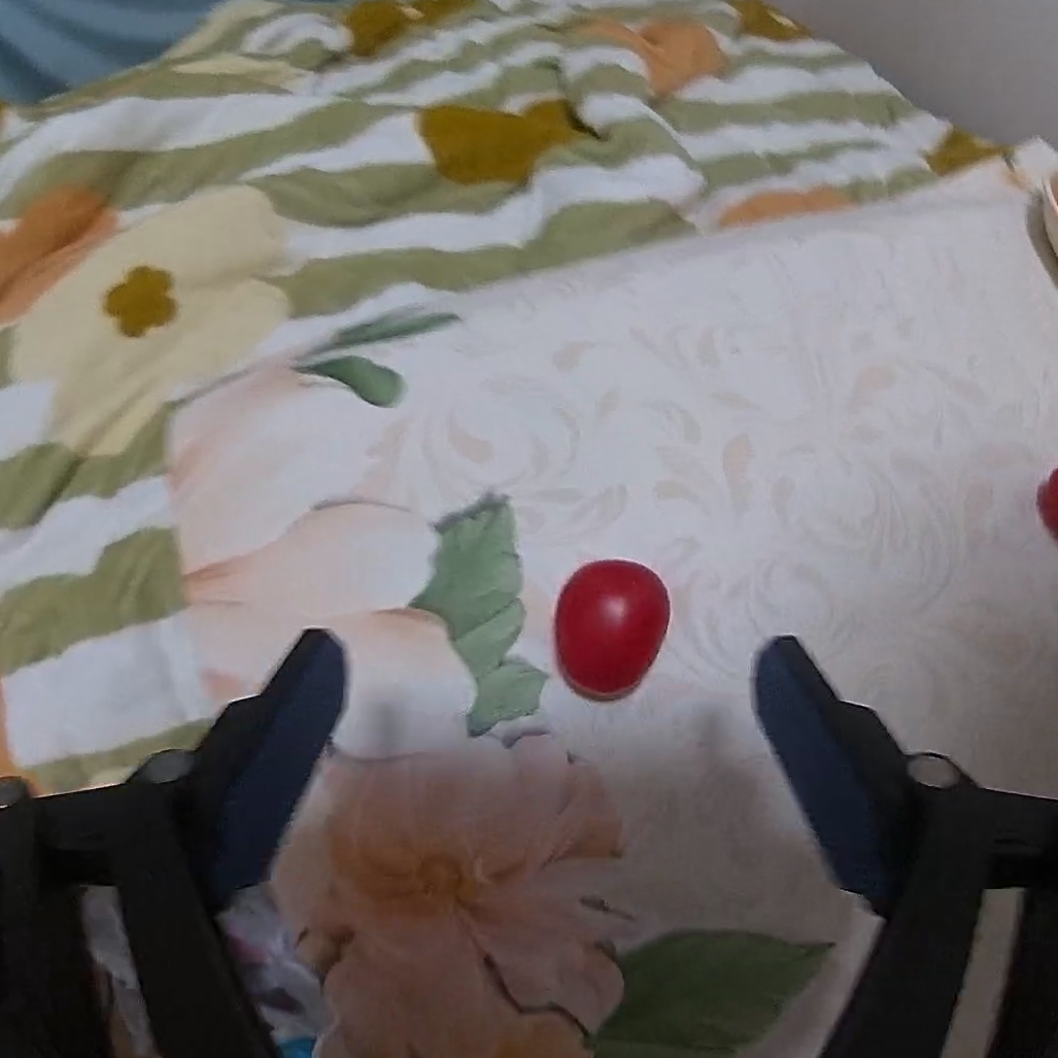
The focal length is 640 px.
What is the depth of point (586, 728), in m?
0.162
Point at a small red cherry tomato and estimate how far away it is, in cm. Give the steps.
Location: (611, 616)
Edges: (612, 560), (612, 698)
Size in pixels = 698 - 560 = 138 px
Actual size ≈ 3.6 cm
Depth = focal length * actual size / size in pixels = 640 * 3.6 / 138 = 16.7 cm
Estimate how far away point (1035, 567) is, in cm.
19.0
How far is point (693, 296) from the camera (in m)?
0.245
